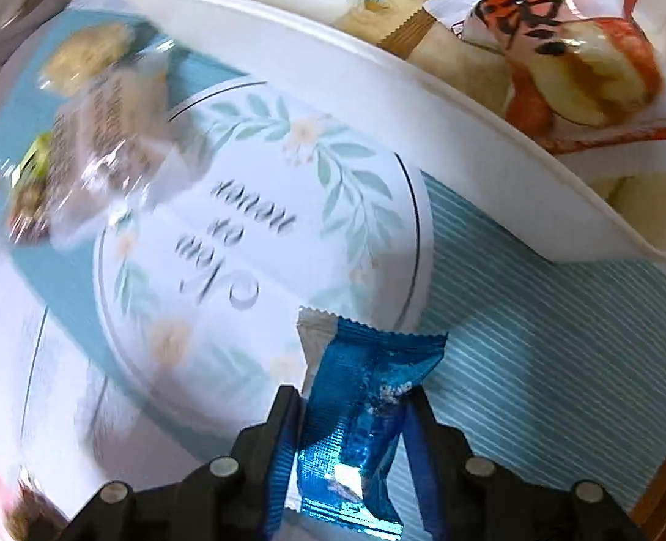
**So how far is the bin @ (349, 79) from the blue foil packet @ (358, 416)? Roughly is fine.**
Approx. 12 centimetres

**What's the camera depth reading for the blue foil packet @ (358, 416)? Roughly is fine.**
Approx. 10 centimetres

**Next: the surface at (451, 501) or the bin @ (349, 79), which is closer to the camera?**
The surface at (451, 501)

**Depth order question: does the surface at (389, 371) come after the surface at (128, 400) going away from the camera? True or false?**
False

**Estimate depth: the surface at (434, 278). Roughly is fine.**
Approx. 17 centimetres

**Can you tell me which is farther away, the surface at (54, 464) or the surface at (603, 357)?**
The surface at (54, 464)

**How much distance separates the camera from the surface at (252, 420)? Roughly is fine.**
Approx. 18 centimetres

